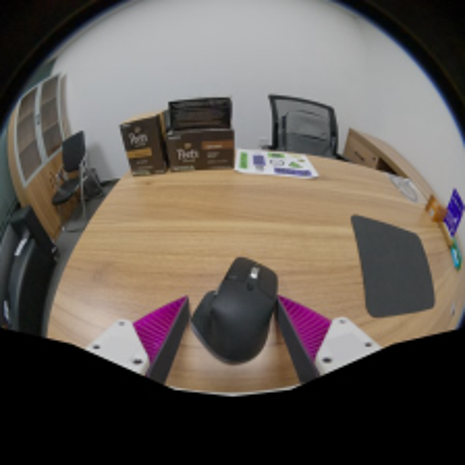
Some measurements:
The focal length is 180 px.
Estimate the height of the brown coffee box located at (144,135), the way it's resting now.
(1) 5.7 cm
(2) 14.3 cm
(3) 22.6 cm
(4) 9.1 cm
2
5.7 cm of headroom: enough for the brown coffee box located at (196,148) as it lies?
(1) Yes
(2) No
2
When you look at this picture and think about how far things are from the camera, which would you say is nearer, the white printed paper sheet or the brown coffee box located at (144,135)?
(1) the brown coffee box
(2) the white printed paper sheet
1
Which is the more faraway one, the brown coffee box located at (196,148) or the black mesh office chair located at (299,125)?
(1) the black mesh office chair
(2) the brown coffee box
1
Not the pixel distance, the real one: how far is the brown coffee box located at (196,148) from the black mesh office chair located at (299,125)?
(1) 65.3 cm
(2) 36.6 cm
1
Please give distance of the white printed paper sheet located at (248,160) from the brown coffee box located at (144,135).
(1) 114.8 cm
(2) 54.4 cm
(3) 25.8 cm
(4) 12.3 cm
3
